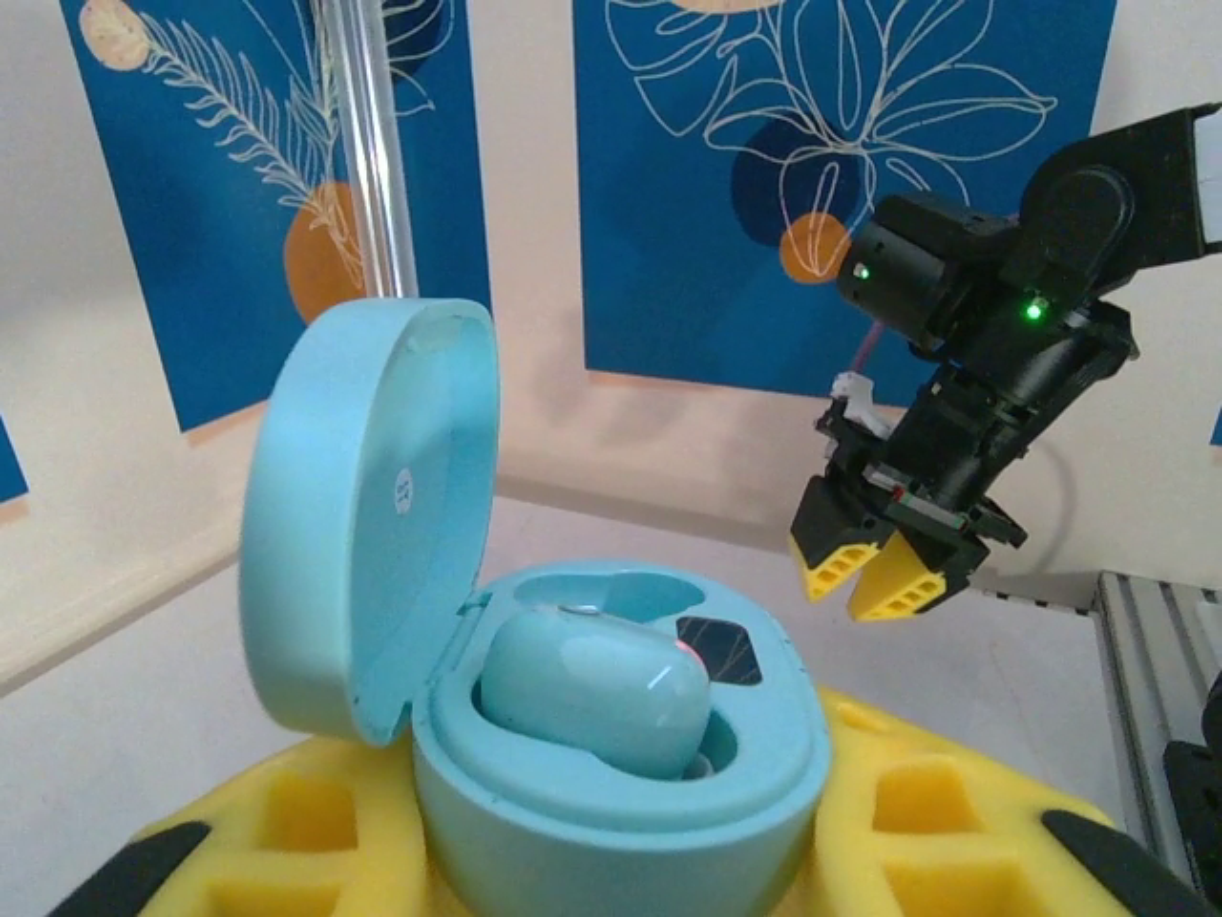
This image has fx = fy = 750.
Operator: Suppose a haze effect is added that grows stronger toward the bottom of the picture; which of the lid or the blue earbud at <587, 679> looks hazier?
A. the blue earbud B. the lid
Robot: A
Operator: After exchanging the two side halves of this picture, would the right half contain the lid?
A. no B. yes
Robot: B
